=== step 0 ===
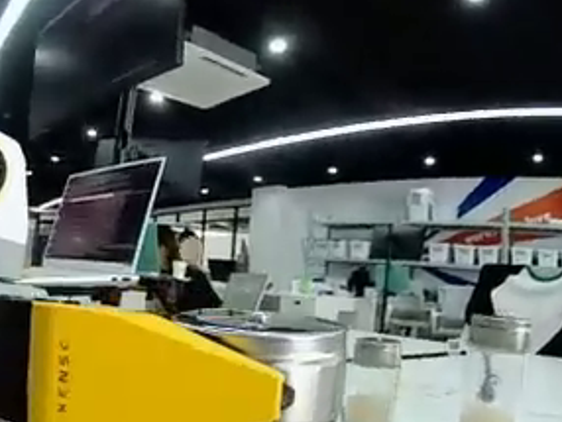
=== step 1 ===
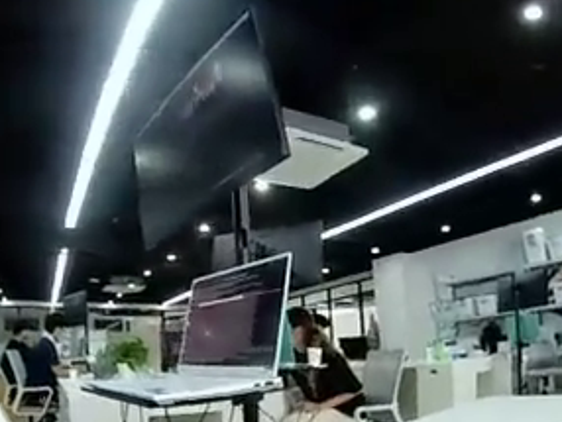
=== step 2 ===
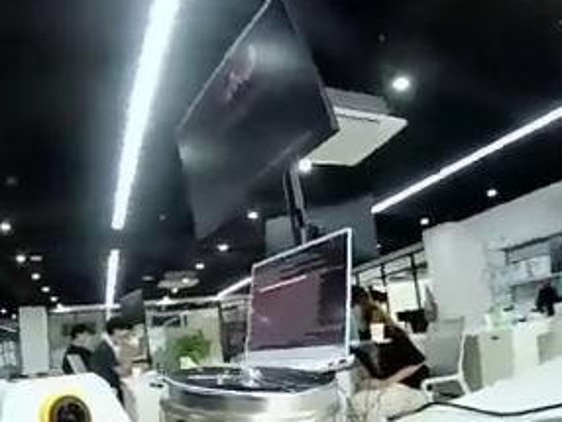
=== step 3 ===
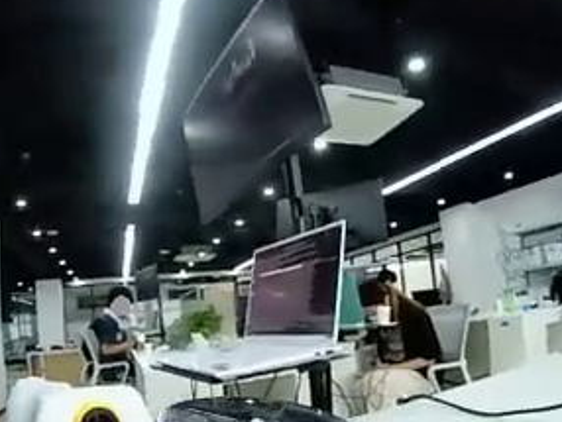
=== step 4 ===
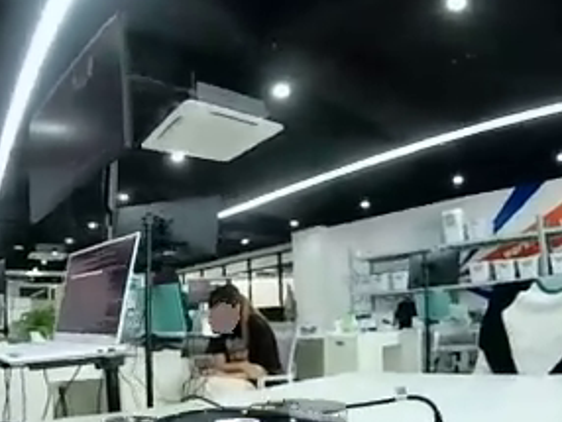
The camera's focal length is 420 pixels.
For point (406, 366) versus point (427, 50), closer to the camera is point (427, 50).
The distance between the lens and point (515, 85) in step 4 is 3.36 m.
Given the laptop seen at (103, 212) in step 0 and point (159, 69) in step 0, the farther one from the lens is the laptop seen at (103, 212) in step 0.
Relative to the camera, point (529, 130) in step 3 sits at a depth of 4.29 m.
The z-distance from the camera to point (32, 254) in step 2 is 5.44 m.
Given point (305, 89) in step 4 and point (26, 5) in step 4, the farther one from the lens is point (305, 89) in step 4.
